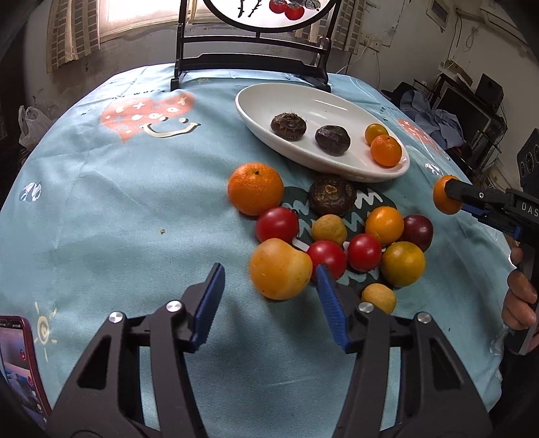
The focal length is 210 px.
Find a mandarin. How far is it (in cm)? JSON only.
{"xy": [255, 189], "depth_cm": 15.1}
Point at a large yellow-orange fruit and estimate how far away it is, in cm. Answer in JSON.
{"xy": [280, 280], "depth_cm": 11.0}
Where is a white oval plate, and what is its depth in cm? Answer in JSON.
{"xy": [256, 111], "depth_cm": 26.3}
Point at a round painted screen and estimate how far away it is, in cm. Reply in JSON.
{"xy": [249, 57], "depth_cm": 37.5}
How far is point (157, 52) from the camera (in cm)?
67.0
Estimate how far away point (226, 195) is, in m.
0.177
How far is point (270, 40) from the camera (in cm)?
34.5
